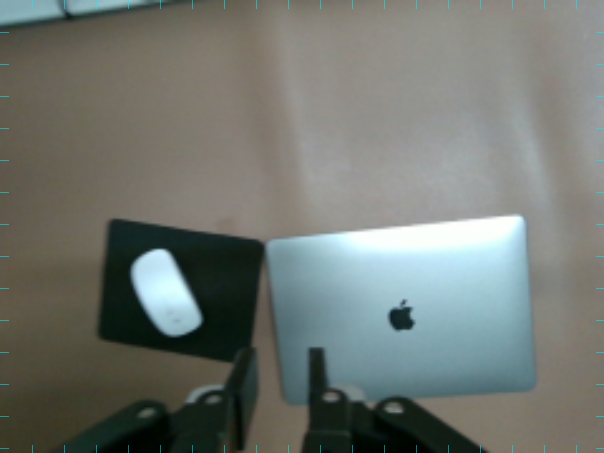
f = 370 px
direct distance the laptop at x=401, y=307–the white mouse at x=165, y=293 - 28.4 cm.
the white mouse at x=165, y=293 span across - 6.1 cm.
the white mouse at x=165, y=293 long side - 11.2 cm.
